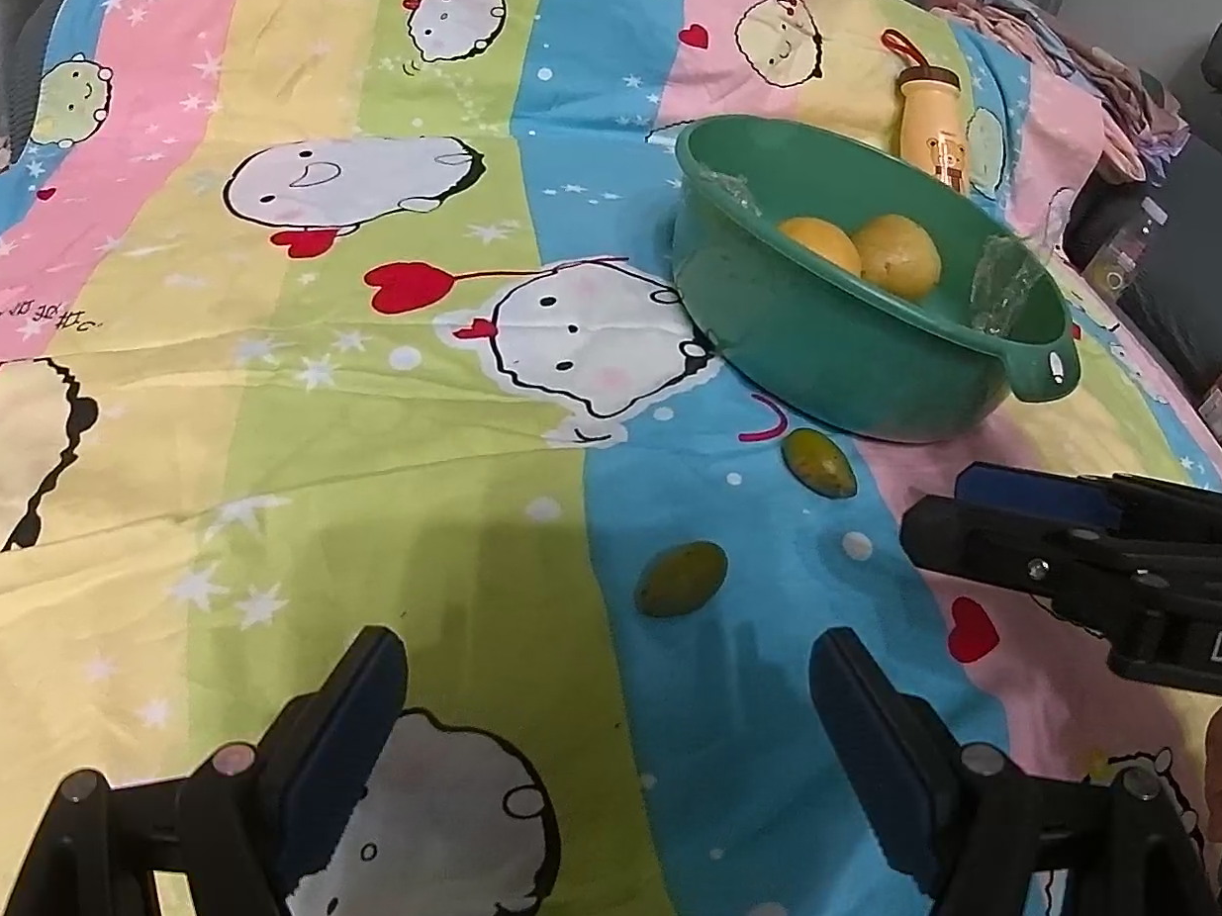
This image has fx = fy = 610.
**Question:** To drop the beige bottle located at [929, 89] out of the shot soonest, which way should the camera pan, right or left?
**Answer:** Left.

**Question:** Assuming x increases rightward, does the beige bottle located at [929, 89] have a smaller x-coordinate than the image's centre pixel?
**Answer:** No.

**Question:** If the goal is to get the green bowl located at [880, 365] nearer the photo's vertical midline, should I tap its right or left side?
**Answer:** Right.

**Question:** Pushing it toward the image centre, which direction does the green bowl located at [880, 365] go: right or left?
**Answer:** Left.

